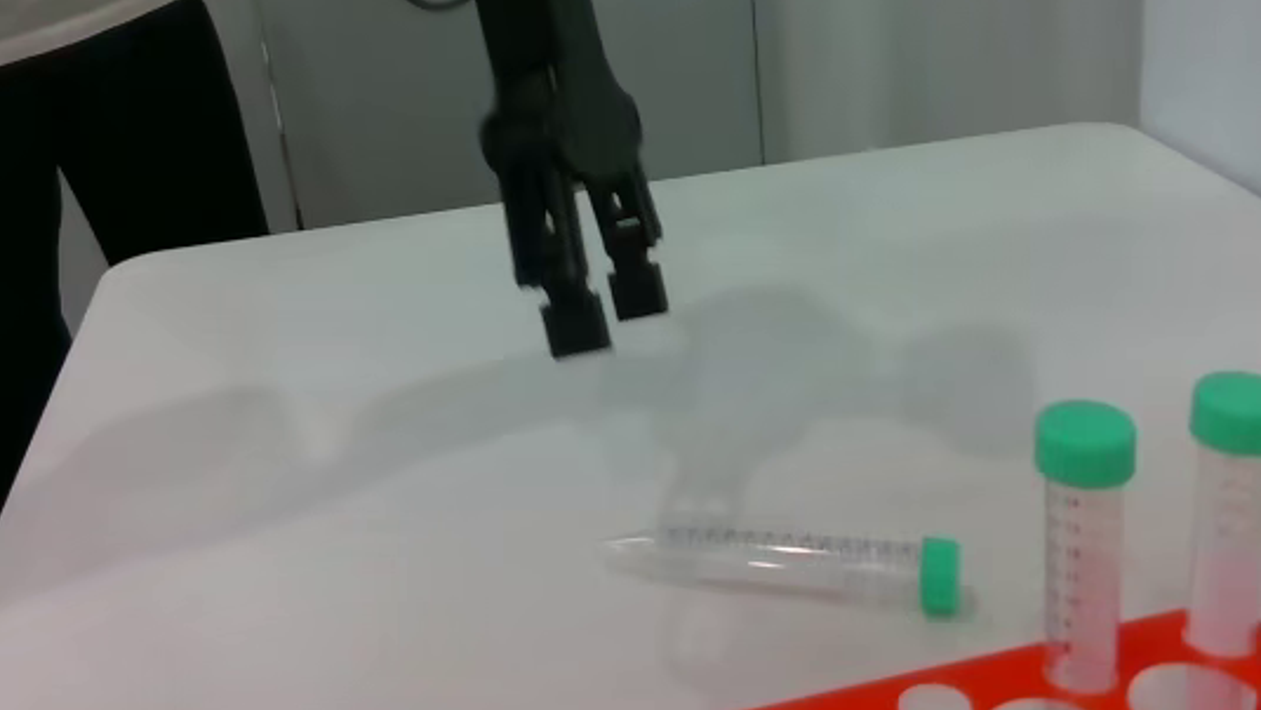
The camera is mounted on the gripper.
1. Width across the cap located at x=1085, y=440, please. I need it in metres.
0.020
2. What's the depth of the cap located at x=1085, y=440 in this frame? I need it in metres.
0.299
